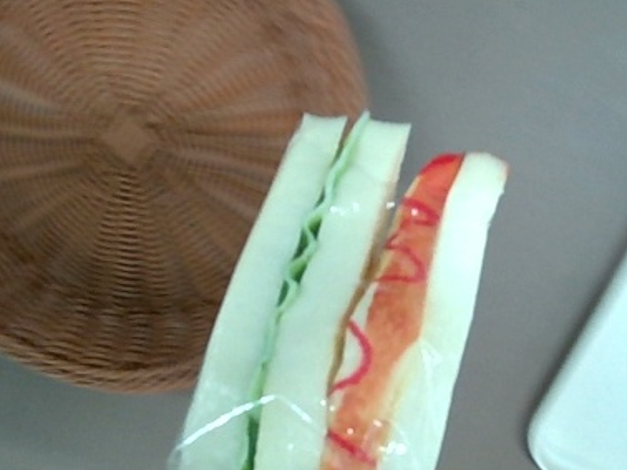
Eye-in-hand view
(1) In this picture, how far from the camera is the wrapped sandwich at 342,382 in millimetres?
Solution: 110 mm
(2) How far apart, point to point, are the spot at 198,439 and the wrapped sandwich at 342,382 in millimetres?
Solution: 26 mm
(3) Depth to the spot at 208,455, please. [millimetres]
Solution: 107 mm
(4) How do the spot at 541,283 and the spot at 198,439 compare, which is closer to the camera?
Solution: the spot at 198,439
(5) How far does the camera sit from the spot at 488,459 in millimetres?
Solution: 426 mm
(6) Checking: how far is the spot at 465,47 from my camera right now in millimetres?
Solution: 384 mm
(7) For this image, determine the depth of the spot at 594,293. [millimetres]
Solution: 393 mm
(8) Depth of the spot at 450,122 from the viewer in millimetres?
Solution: 393 mm
